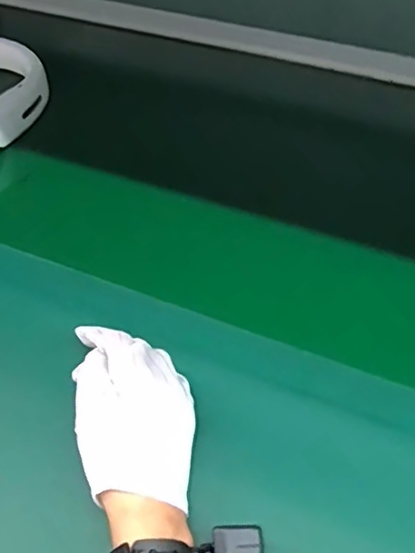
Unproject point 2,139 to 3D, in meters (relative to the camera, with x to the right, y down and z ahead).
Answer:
(-0.239, -0.158, 0.668)

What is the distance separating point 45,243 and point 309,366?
1.151ft

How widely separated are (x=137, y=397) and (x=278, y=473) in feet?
0.41

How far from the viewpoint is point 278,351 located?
0.50m

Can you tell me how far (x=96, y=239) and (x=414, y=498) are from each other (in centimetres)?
42.1

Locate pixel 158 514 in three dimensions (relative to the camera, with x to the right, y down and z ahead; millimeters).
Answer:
(-33, 154, 376)

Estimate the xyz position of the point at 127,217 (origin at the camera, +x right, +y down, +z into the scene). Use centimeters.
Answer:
(-9.3, -6.6, 66.7)

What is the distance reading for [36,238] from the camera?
68.0 centimetres

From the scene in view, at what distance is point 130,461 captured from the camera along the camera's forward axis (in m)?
0.40

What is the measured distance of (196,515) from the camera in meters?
0.42

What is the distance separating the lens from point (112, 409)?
0.40 metres

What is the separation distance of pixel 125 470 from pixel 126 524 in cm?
3.6

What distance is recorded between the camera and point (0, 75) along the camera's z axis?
2.479ft

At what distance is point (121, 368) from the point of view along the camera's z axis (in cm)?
41.4

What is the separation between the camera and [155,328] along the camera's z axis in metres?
0.51

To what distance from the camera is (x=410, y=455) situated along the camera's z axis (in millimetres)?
446

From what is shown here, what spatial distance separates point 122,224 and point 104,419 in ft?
1.05
